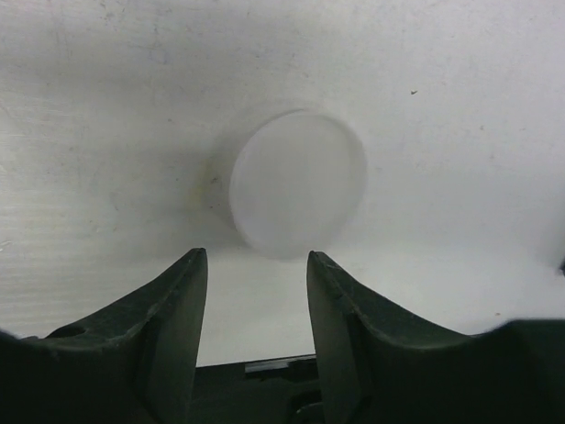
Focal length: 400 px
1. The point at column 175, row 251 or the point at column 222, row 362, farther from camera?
point at column 222, row 362
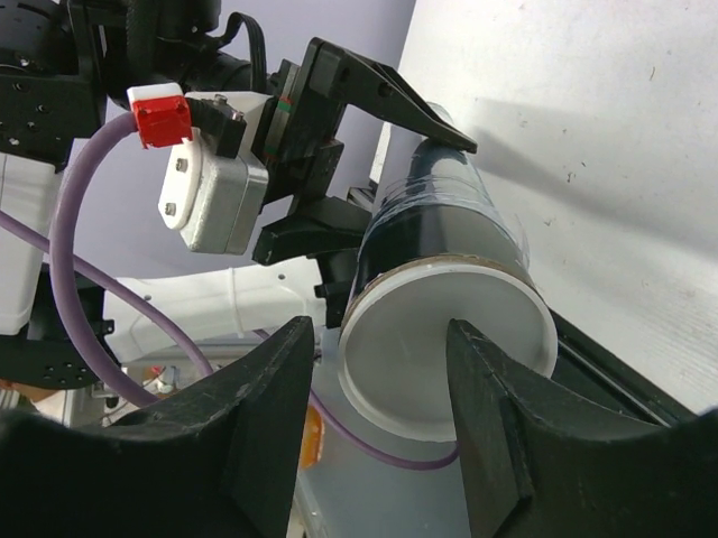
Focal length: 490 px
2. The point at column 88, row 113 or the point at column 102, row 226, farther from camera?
point at column 102, row 226
